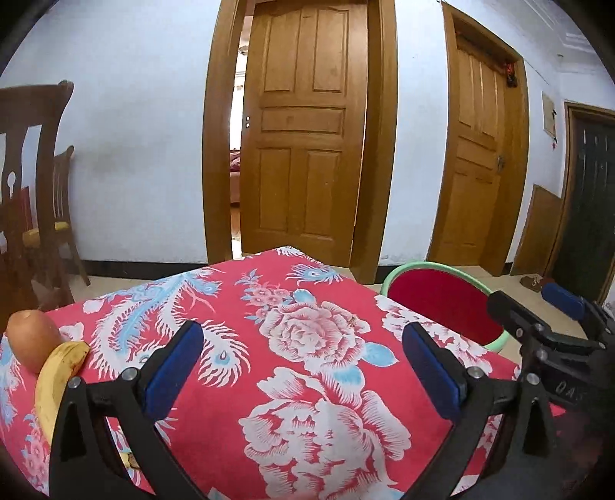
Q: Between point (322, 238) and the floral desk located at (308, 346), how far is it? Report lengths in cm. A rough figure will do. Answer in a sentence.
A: The distance is about 135 centimetres.
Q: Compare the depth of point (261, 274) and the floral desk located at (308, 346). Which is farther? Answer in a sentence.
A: My answer is point (261, 274).
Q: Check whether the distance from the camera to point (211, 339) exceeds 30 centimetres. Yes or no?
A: no
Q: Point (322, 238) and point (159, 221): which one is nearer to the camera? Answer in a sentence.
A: Point (159, 221) is closer.
